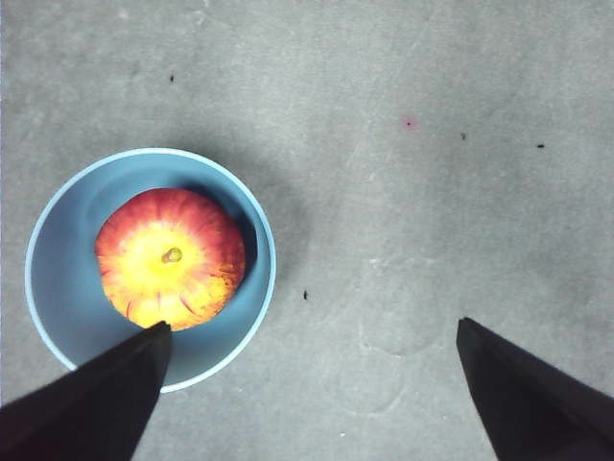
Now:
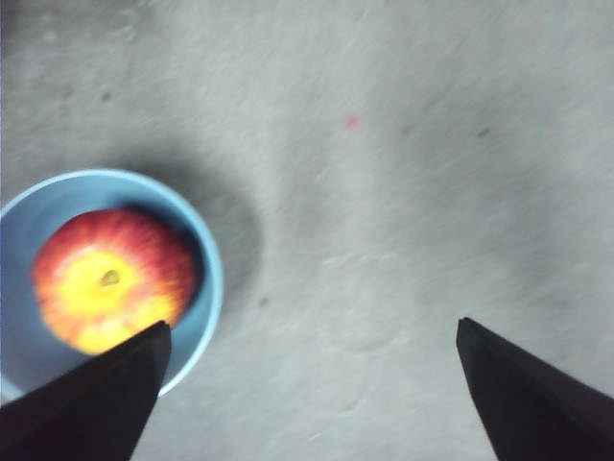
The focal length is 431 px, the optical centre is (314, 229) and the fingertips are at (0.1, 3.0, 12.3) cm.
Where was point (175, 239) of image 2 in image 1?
[232, 224]
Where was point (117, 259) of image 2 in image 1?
[182, 237]
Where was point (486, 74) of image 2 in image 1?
[551, 86]
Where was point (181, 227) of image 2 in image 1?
[238, 212]
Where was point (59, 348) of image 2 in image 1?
[117, 319]
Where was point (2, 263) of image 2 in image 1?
[63, 232]
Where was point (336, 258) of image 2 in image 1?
[381, 258]
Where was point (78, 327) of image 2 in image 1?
[138, 300]
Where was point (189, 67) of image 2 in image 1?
[255, 56]
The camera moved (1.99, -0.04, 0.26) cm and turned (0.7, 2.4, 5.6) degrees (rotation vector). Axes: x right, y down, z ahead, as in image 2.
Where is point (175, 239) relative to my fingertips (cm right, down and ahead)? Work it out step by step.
In image 1: (232, 224)
Lens distortion: small
With the camera's turn undone = (232, 224) rotated by (-0.7, -2.4, -5.6) degrees = (213, 238)
Shift in x = 213 - 175 = 38 px
Pixels from centre = 213 - 314 = -101 px
Depth = (focal length × move right - pixels from centre × move ahead) / shift = (431 × 1.99 - (-101) × 0.26) / 38 = (857.69 - (-26.26)) / 38 = 883.95 / 38 = 23.3 cm
Right of the camera = (x - centre x) × depth / focal length = (175 - 314) × 23.3 / 431 = -7.5 cm
Down from the camera = (y - centre y) × depth / focal length = (239 - 229) × 23.3 / 431 = 0.5 cm
Offset = (right, down, depth) - fingertips = (-7.5, 0.5, 23.3) - (0.1, 3.0, 12.3) = (-7.6, -2.5, 11.0) cm
Between the fingers? no
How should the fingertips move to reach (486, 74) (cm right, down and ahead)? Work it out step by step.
In image 1: (551, 86)
Lens distortion: small
With the camera's turn undone = (551, 86) rotated by (-0.7, -2.4, -5.6) degrees = (513, 74)
Shift in x = 513 - 486 = 27 px
Pixels from centre = 513 - 314 = 199 px
Depth = (focal length × move right - pixels from centre × move ahead) / shift = (431 × 1.99 - 199 × 0.26) / 27 = (857.69 - 51.74) / 27 = 805.95 / 27 = 29.9 cm
Right of the camera ≈ 11.8 cm
Down from the camera ≈ -10.6 cm
Offset = (right, down, depth) - fingertips = (11.8, -10.6, 29.9) - (0.1, 3.0, 12.3) = (11.7, -13.6, 17.6) cm
Between the fingers? no
